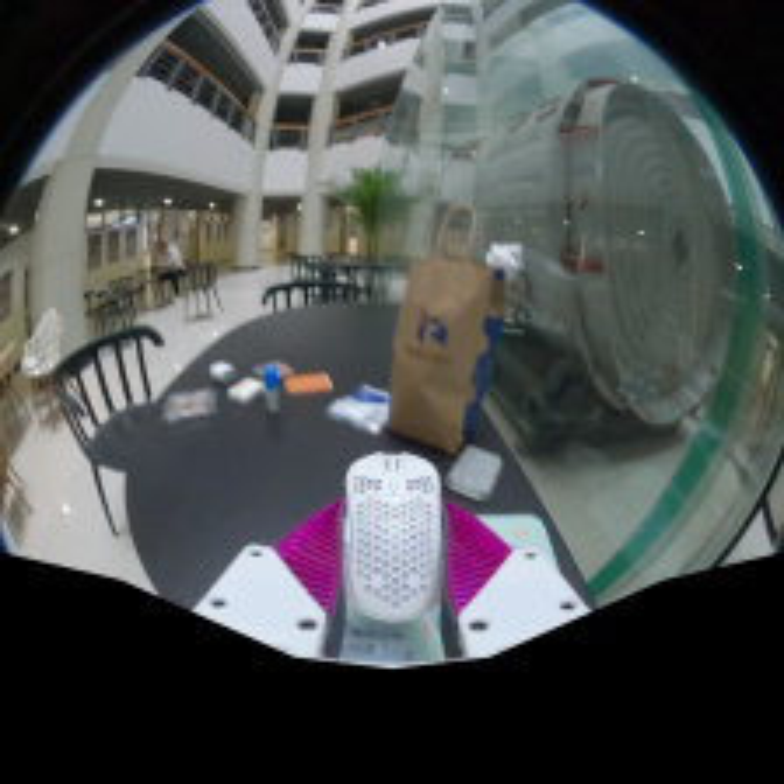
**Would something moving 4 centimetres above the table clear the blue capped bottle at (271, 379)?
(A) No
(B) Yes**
(A) No

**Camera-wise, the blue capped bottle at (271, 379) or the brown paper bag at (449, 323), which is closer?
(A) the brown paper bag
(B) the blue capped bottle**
(A) the brown paper bag

